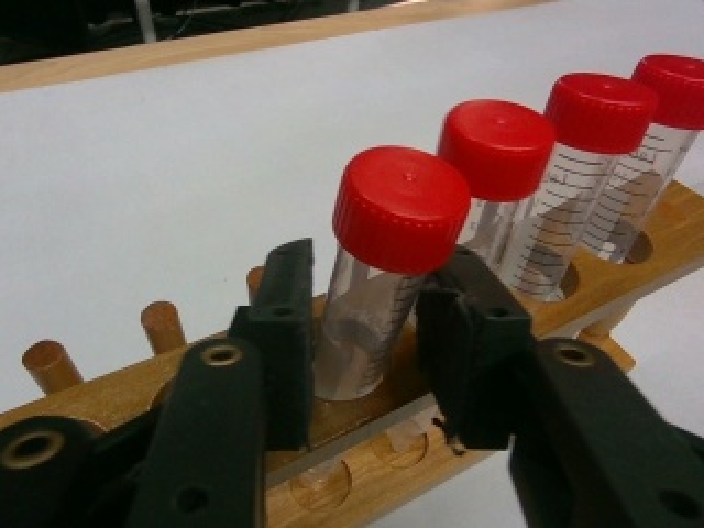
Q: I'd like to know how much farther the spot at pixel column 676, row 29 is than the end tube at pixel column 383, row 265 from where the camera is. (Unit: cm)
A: About 43.9 cm
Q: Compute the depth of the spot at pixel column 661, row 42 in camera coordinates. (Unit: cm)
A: About 47.7 cm
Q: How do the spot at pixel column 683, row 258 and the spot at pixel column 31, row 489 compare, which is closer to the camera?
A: The spot at pixel column 31, row 489
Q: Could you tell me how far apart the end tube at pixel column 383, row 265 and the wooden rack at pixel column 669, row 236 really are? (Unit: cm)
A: About 11.9 cm
